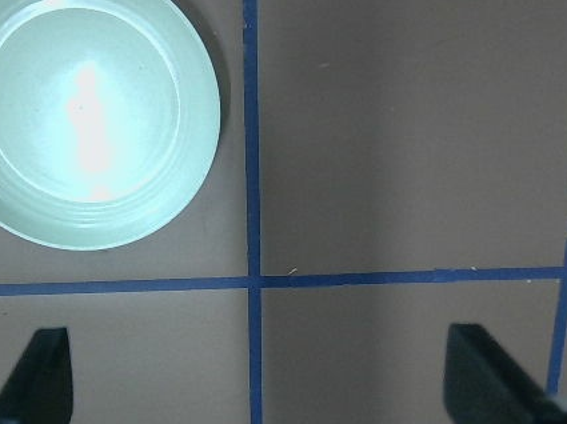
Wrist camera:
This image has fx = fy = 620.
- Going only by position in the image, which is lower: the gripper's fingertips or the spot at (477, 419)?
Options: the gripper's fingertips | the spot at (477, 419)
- the spot at (477, 419)
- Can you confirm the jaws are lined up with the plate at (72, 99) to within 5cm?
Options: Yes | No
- No
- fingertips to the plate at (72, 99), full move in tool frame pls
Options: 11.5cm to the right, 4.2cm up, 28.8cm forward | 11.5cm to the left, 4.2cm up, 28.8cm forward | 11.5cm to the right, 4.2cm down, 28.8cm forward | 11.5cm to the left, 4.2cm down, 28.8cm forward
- 11.5cm to the left, 4.2cm up, 28.8cm forward
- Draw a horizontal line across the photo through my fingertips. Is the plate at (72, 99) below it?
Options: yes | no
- no
